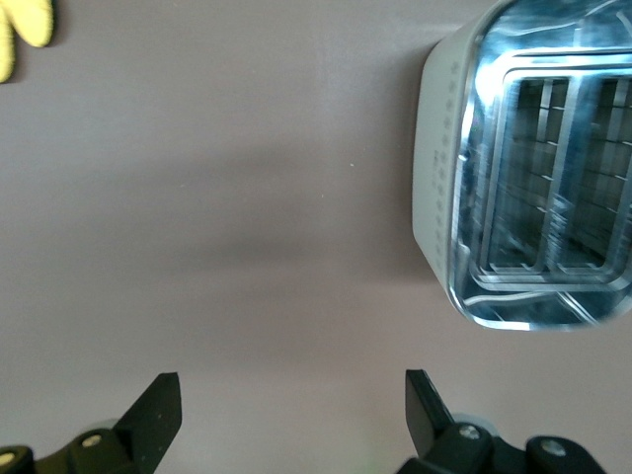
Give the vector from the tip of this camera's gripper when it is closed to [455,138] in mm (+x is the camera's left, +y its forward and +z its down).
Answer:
(-110, 111, -132)

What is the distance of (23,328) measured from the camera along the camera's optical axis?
0.55m

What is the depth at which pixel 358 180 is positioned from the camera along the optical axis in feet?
1.50

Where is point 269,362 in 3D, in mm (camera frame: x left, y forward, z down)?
(71, 548, 179)

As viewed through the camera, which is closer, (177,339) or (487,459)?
(487,459)

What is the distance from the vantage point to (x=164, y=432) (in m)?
0.13

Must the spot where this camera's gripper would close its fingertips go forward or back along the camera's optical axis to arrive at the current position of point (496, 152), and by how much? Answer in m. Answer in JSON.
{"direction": "forward", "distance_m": 0.105}

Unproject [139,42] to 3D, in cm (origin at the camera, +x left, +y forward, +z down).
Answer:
(19.9, 42.1, -21.8)

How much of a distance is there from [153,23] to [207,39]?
0.201 ft

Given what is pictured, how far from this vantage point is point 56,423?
606 mm

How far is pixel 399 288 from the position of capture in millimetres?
501

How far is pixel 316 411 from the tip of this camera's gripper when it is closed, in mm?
455

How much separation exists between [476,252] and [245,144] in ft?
0.94

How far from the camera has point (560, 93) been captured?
25.8 centimetres

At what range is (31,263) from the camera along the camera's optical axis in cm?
51.6

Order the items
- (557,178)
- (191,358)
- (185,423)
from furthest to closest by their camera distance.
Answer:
(185,423) → (191,358) → (557,178)

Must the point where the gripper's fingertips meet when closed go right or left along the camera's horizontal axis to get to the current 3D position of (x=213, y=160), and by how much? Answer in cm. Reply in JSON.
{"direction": "left", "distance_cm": 11.5}

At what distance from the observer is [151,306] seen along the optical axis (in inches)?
20.79

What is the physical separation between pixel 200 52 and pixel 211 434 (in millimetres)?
544

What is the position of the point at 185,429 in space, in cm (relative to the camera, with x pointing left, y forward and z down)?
(21.0, 59.6, 30.0)

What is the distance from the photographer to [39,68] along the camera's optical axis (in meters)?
0.43

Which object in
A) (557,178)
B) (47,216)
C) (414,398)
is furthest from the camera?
(47,216)

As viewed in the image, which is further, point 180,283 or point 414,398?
point 180,283

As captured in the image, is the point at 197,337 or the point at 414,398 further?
the point at 197,337

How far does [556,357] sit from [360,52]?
1.564 feet

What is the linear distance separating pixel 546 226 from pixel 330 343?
0.33m

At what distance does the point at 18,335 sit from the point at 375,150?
574 mm
